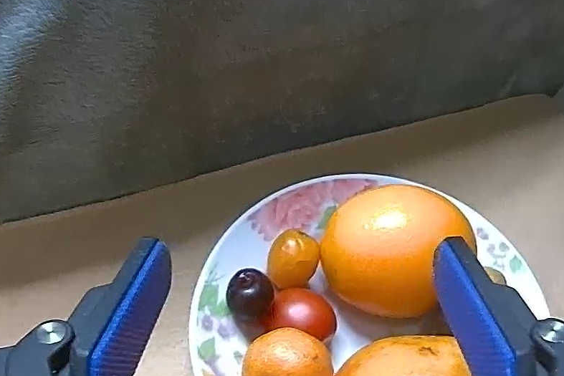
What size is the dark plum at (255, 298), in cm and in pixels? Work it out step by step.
Actual span ≈ 2.0 cm
Opposite edges: (226, 290), (272, 304)
Apparent span = √((272 − 226)² + (304 − 290)²) = 48 px
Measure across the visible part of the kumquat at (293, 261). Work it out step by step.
Actual span ≈ 2.4 cm
Opposite edges: (269, 249), (315, 272)
Apparent span = √((315 − 269)² + (272 − 249)²) = 51 px
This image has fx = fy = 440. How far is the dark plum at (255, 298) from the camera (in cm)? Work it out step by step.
Depth = focal length × actual span ÷ apparent span = 440 × 2.0 ÷ 48 = 18.3 cm
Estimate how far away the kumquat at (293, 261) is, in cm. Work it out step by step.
Depth = focal length × actual span ÷ apparent span = 440 × 2.4 ÷ 51 = 20.7 cm
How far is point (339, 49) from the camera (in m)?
0.230
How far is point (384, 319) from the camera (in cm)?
20.8
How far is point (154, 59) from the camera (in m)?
0.172
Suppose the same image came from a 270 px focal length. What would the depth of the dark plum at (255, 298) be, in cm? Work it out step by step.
Depth = focal length × actual span ÷ apparent span = 270 × 2.0 ÷ 48 = 11.2 cm
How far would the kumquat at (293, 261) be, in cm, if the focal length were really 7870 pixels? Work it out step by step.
Depth = focal length × actual span ÷ apparent span = 7870 × 2.4 ÷ 51 = 370.4 cm
